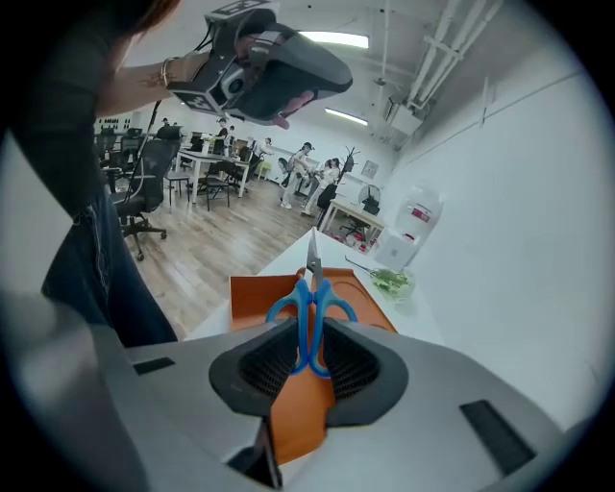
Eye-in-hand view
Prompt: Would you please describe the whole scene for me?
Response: A gripper in the foreground holds a pair of scissors over a white table with orange items on it. A person stands on the left with another handheld device raised nearby. Behind them is a bright room with a wooden floor, desks, chairs and several people.

Prompt: Would the spot located at column 255, row 294 be more than 20 in from the camera in this shot?
Response: No

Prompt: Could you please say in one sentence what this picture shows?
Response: A wide-angle view shows a gripper holding scissors above a white table in a busy, brightly lit workspace.

Prompt: Please tell me the depth of pixel column 399, row 240 as seen from the camera.
Response: Depth: 43.7 in.

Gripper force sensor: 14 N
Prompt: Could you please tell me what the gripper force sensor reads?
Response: 14 N

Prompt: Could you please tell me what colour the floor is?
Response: Light wood brown

